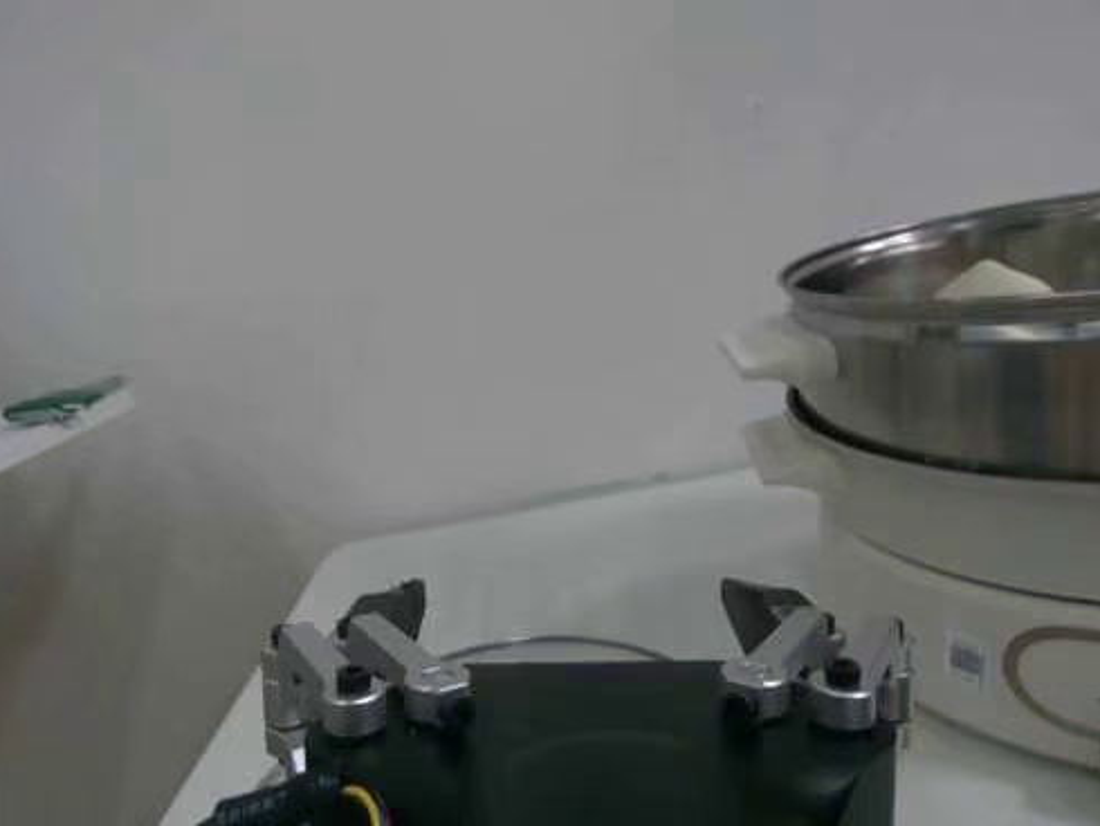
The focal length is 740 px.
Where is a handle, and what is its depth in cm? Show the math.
Position in the image: (777, 351)
Edge pixels: (723, 350), (833, 350)
Span in the image = 833 - 723 = 110 px
True span ≈ 5.7 cm
Distance = focal length × true span / span in the image = 740 × 5.7 / 110 = 38.3 cm
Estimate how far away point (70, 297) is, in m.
0.689
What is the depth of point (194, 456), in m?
0.733
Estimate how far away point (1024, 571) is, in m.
0.301
